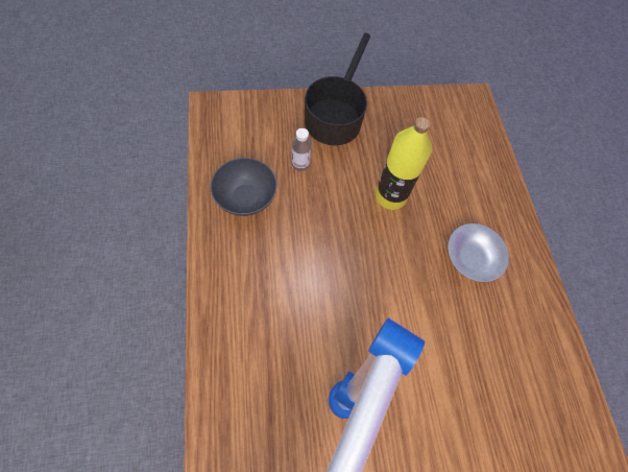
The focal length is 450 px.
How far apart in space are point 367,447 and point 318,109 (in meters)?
0.946

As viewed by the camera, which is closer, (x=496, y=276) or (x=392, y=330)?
(x=392, y=330)

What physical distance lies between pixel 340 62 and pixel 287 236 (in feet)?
4.945

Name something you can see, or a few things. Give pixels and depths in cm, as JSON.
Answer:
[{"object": "pot", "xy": [336, 104], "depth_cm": 129.2}, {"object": "bowl", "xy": [478, 253], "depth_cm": 112.6}, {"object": "bottle", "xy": [300, 150], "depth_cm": 111.0}]

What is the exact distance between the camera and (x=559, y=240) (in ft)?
6.390

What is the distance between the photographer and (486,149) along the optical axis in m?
1.265

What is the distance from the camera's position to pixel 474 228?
1.124 m

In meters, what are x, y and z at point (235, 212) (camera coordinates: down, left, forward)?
(-0.057, 0.186, 1.073)

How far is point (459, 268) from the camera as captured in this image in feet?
3.585

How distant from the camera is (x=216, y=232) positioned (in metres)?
1.114

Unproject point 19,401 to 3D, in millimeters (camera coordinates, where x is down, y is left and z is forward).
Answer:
(545, 973, 1593)

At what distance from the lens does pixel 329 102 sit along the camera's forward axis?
50.91 inches

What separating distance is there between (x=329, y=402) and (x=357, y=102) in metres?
0.794

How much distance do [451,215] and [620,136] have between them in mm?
1695

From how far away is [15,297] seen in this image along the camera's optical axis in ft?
5.669

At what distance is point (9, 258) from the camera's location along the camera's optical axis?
178.4 centimetres

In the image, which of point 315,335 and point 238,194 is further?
point 238,194

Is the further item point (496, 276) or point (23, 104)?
point (23, 104)
